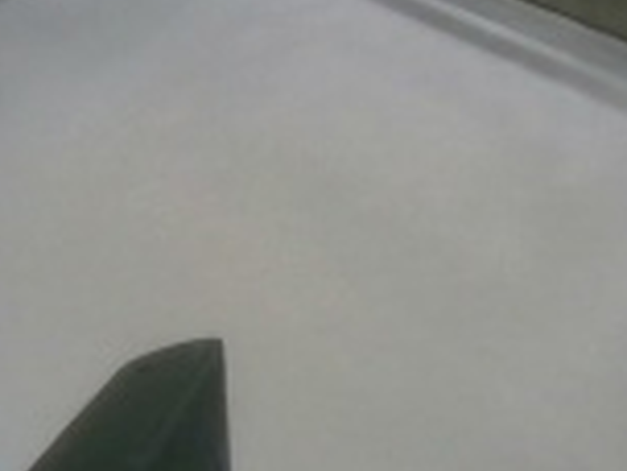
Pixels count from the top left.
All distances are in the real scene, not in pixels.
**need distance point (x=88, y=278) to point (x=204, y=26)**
11 cm.

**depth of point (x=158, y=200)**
27 cm.

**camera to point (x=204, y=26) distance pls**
32 cm.

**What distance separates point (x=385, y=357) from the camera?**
21 cm.

